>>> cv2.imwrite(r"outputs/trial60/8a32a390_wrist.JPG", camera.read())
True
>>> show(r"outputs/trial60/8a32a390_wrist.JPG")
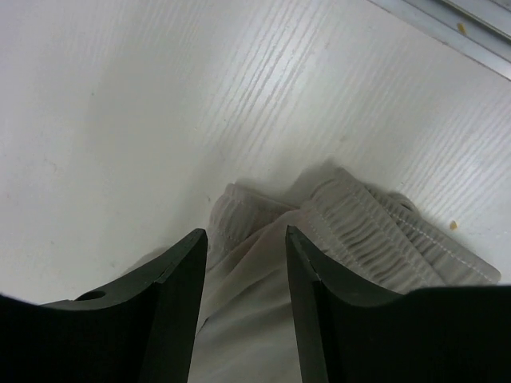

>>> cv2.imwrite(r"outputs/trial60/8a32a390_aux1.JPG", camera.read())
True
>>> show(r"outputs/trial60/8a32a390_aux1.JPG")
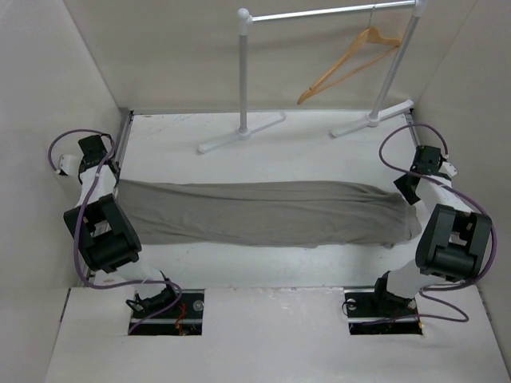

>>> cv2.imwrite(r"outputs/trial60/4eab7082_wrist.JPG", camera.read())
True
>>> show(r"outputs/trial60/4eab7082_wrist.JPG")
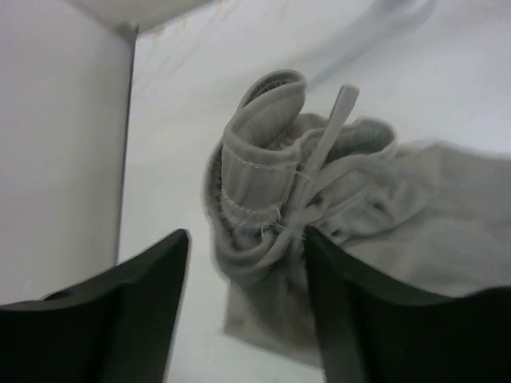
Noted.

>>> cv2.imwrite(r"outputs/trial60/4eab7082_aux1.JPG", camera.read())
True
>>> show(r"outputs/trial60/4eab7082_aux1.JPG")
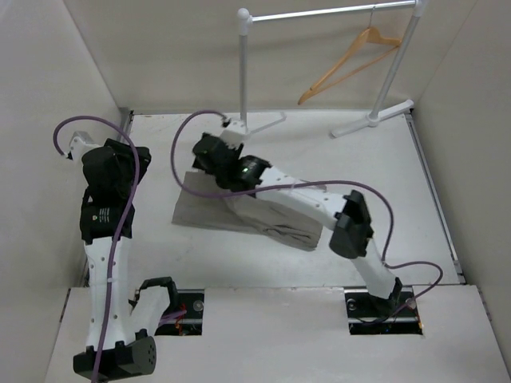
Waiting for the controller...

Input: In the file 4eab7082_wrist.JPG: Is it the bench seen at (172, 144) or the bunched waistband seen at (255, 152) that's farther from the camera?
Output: The bench
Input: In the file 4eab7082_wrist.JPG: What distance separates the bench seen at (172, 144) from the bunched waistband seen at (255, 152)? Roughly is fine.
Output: Approximately 38 centimeters
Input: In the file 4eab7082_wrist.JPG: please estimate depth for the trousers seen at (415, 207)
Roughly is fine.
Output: Approximately 28 centimeters
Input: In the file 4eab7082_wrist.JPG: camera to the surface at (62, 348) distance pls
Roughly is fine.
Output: Approximately 5 centimeters
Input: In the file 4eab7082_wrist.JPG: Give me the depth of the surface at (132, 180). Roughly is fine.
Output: Approximately 53 centimeters
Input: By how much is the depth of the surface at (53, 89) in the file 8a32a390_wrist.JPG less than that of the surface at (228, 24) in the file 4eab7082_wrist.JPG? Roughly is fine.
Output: 27 centimeters
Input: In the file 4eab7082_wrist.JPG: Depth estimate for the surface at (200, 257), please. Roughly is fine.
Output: Approximately 43 centimeters
